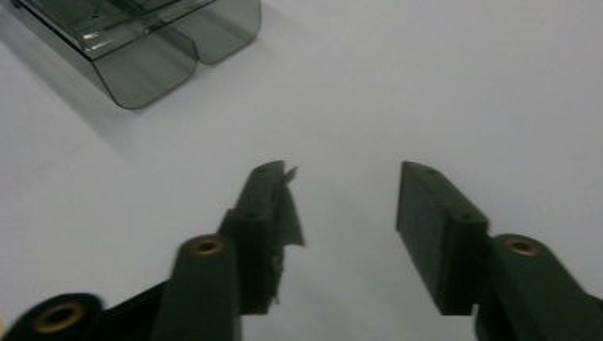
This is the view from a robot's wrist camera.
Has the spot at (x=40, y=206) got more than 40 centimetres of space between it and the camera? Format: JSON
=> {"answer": false}
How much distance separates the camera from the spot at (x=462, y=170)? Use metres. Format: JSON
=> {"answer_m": 0.201}
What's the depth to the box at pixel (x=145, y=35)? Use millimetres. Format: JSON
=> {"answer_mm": 200}
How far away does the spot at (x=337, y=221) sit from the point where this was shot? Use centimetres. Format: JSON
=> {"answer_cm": 18.2}
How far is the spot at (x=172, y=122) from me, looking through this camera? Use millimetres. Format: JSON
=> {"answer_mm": 217}
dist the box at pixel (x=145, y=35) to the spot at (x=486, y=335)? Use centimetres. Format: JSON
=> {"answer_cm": 21.5}
